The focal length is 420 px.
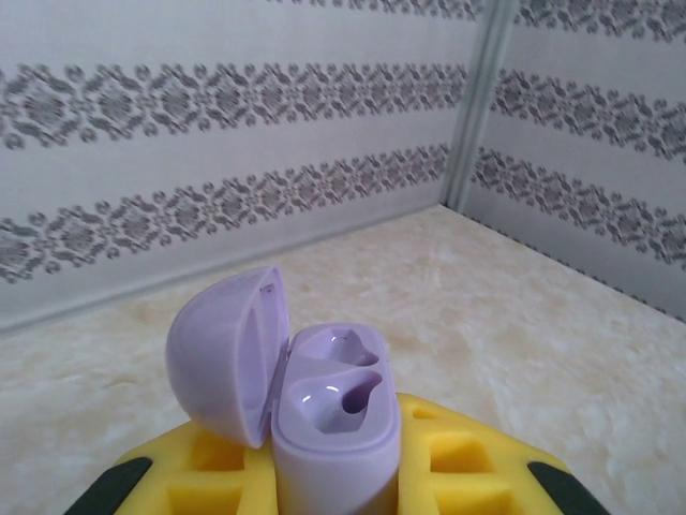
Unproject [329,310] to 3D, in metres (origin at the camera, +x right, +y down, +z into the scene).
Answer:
(-0.007, 0.057, 0.490)

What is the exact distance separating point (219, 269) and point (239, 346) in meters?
0.530

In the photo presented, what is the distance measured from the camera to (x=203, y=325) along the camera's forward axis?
0.206 ft

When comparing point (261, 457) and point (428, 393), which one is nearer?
point (261, 457)

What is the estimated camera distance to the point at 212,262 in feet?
1.856

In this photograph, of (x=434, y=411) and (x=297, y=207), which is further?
(x=297, y=207)

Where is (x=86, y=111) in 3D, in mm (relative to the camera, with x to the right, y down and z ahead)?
(-238, -143, 398)

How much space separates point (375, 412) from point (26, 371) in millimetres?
428

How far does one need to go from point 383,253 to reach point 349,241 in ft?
0.183

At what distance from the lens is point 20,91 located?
362 mm

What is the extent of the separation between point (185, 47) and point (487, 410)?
0.462 metres

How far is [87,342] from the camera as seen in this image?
0.412 meters

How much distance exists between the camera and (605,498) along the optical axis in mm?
323

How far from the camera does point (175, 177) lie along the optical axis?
483 mm

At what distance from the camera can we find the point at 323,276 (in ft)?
1.807

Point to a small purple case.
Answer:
(333, 429)

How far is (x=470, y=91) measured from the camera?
729mm

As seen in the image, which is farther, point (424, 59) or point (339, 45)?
point (424, 59)
